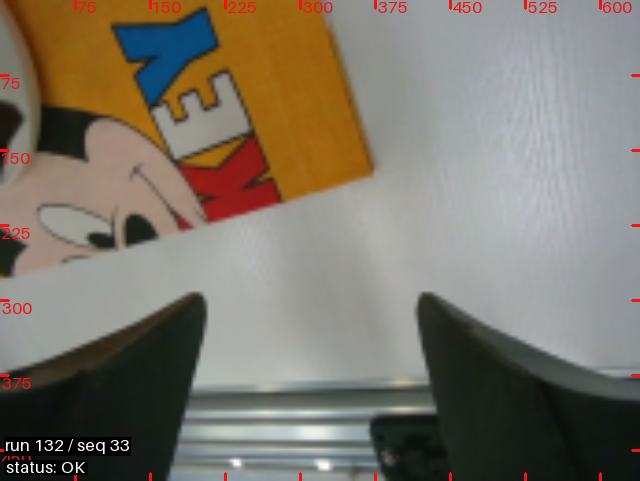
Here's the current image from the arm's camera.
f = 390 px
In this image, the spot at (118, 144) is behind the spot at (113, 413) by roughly 9 inches.
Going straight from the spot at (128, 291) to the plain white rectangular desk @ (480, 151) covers 13 inches.
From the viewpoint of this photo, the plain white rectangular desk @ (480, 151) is 9 inches away.
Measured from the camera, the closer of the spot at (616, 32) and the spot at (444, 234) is the spot at (616, 32).
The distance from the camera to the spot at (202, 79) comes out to 10 inches.
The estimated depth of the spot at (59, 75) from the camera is 11 inches.
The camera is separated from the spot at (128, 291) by 14 inches.
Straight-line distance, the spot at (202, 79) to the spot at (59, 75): 5 inches.
